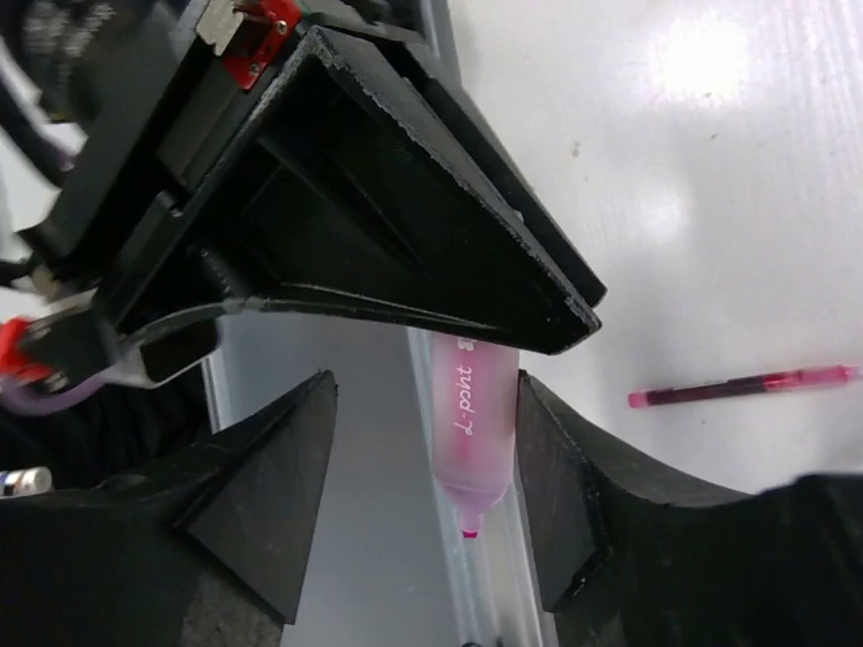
Across the image, toward the red pen near column 828, row 376, which way does the pink pen near column 475, row 387 need to go? Left or right? right
To be at the pink pen near column 475, row 387, must the red pen near column 828, row 376 go farther from the camera or closer to it? closer
